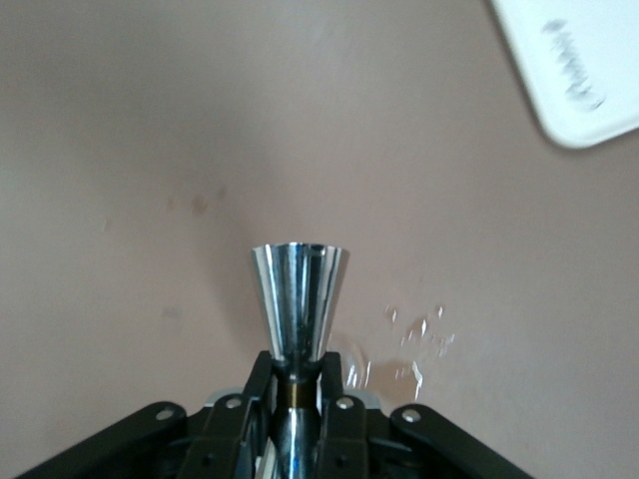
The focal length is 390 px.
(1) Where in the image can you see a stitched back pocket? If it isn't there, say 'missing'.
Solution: missing
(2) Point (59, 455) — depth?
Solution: Depth: 94 mm.
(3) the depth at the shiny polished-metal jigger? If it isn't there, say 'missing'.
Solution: It's about 134 mm away.
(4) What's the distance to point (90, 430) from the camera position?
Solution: It's roughly 384 mm from the lens.
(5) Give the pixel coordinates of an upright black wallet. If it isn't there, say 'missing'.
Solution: missing
